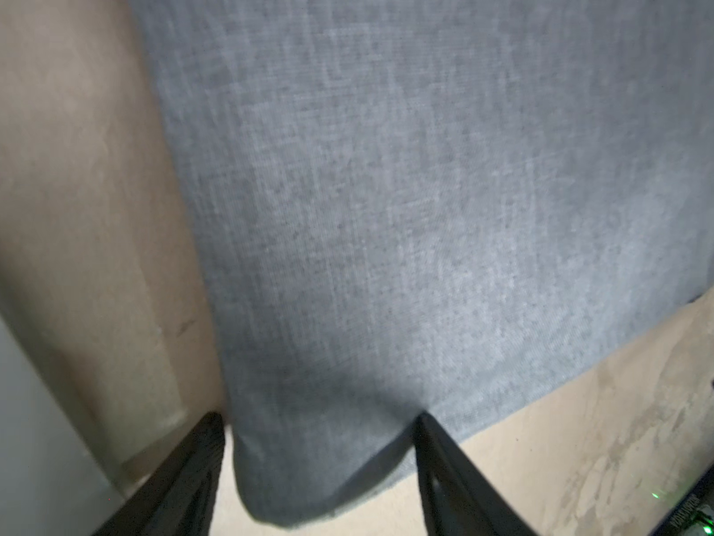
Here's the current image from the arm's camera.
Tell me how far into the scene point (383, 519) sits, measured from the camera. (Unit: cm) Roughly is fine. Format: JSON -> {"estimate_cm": 13}
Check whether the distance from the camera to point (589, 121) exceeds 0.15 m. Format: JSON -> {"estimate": false}
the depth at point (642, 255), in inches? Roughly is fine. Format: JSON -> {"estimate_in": 5}
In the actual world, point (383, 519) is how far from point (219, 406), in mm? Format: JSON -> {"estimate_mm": 91}
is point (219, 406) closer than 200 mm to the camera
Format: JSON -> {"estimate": true}
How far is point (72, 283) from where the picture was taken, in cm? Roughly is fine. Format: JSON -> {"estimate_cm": 7}
